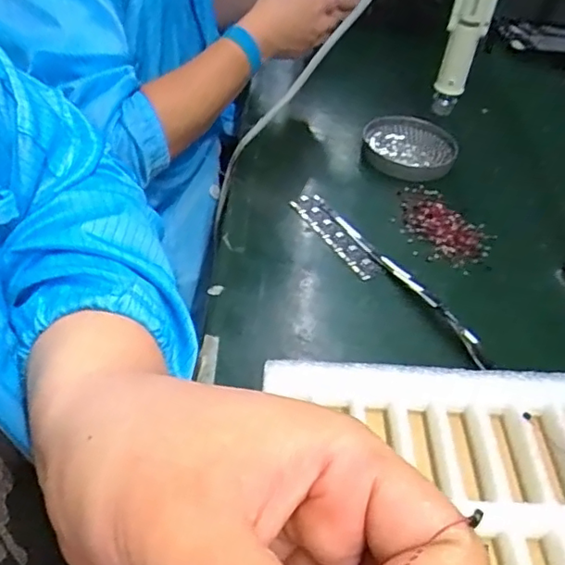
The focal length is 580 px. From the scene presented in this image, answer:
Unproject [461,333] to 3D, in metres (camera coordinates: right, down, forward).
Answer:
(0.156, 0.045, 0.506)

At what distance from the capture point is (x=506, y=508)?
1.008 ft

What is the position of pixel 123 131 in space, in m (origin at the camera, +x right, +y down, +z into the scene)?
(-0.160, -0.153, 0.586)

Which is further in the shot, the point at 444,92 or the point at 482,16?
the point at 444,92

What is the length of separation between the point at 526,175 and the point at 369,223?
0.858 ft

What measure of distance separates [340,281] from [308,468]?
1.373ft

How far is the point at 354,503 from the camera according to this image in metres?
0.147

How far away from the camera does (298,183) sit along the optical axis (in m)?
0.672

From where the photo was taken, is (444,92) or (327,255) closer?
(327,255)

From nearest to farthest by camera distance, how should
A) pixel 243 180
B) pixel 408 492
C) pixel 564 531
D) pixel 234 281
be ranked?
pixel 408 492 < pixel 564 531 < pixel 234 281 < pixel 243 180

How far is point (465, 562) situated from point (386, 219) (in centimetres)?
52.1

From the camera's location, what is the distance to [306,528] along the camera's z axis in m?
0.153

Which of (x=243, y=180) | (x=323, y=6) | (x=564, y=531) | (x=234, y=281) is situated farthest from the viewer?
(x=323, y=6)

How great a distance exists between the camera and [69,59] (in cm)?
55.3

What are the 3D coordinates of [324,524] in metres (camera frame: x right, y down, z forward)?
(0.011, 0.063, 0.150)

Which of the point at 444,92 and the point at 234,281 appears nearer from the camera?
the point at 234,281

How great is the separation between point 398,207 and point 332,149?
157mm

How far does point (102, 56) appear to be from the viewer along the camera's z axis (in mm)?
572

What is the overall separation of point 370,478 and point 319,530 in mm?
20

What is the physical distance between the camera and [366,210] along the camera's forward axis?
643mm

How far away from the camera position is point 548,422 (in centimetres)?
35.3

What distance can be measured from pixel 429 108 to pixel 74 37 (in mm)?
450

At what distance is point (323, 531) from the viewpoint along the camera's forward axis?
150 millimetres
